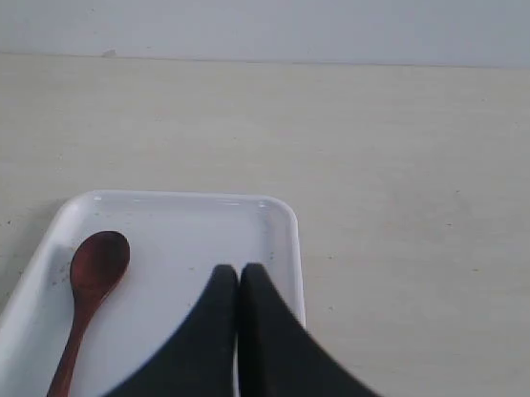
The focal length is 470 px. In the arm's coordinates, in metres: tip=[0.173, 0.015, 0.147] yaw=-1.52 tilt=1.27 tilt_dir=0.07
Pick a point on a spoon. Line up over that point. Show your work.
Spoon: at (88, 291)
Going straight down, the gripper lands: below the picture
Gap right in the picture ~ -0.108 m
Gap up in the picture ~ 0.128 m
Picture right, in the arm's axes = (cos(yaw), sin(yaw)) = (cos(-1.52), sin(-1.52)) = (0.051, -0.999)
Picture up, in the arm's axes = (-sin(yaw), cos(yaw)) = (0.999, 0.051)
Move = gap right * picture right + gap up * picture up = -0.108 * (0.051, -0.999) + 0.128 * (0.999, 0.051) = (0.122, 0.114) m
Goal = tip + move = (0.173, 0.015) + (0.122, 0.114) = (0.295, 0.129) m
Distance to move = sqrt(0.122**2 + 0.114**2) = 0.167 m
Lined up before the move (within 0.02 m)? 0.167 >= 0.02, so no
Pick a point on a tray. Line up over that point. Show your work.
Tray: at (280, 211)
Going straight down, the gripper lands: below the picture
Gap right in the picture ~ 0.027 m
Gap up in the picture ~ 0.219 m
Picture right, in the arm's axes = (cos(yaw), sin(yaw)) = (cos(-1.52), sin(-1.52)) = (0.051, -0.999)
Picture up, in the arm's axes = (-sin(yaw), cos(yaw)) = (0.999, 0.051)
Move = gap right * picture right + gap up * picture up = 0.027 * (0.051, -0.999) + 0.219 * (0.999, 0.051) = (0.220, -0.016) m
Goal = tip + move = (0.173, 0.015) + (0.220, -0.016) = (0.393, -0.001) m
Distance to move = sqrt(0.220**2 + (-0.016)**2) = 0.221 m
Lined up before the move (within 0.02 m)? 0.221 >= 0.02, so no
